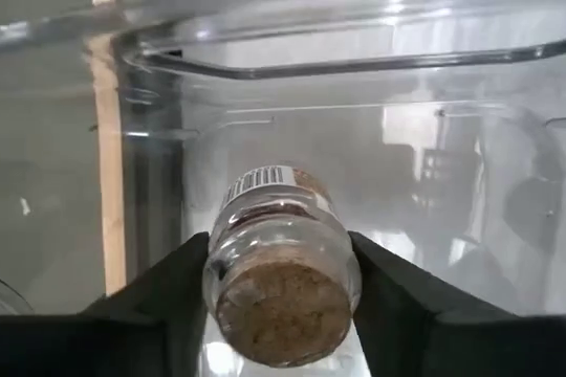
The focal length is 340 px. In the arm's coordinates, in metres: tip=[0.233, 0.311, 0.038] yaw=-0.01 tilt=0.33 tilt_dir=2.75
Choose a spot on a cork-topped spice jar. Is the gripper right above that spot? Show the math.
Cork-topped spice jar: pixel (282, 272)
Going straight down, the gripper lands at: (278, 250)
Error right in the image ≈ 0.009 m
Error up in the image ≈ 0.012 m (as if seen from straight overhead; perspective puts the point's pixel below the landing spot)
Image right, in the arm's axes = (cos(yaw), sin(yaw)) = (cos(-0.01), sin(-0.01)) = (1.000, -0.010)
Image up, in the arm's axes = (-sin(yaw), cos(yaw)) = (0.010, 1.000)
Move = error right * image right + error up * image up = 0.009 * (1.000, -0.010) + 0.012 * (0.010, 1.000) = (0.009, 0.012) m
Target = tip + move = (0.233, 0.311) + (0.009, 0.012) = (0.242, 0.323) m
Distance to move = sqrt(0.009^2 + 0.012^2) = 0.015 m
Lined up (within 0.02 m)? 0.015 < 0.02, so yes
